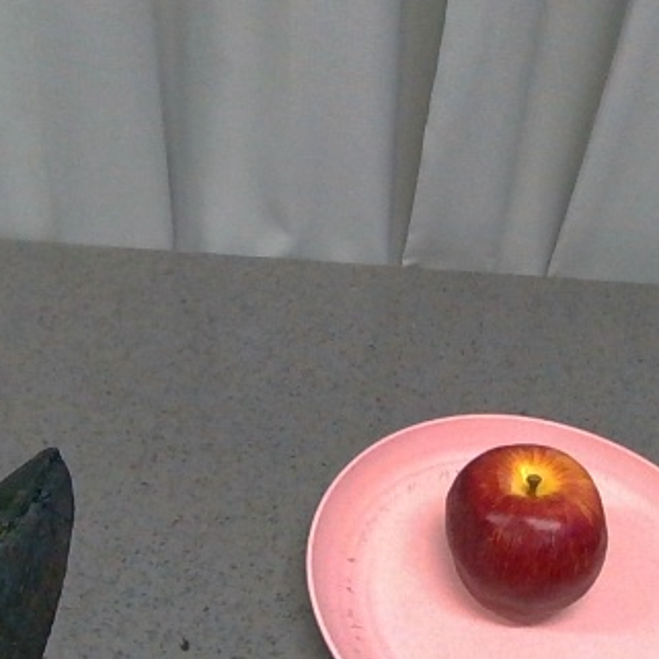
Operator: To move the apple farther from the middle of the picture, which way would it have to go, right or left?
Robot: Right.
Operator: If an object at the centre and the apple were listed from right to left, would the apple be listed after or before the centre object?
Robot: Before.
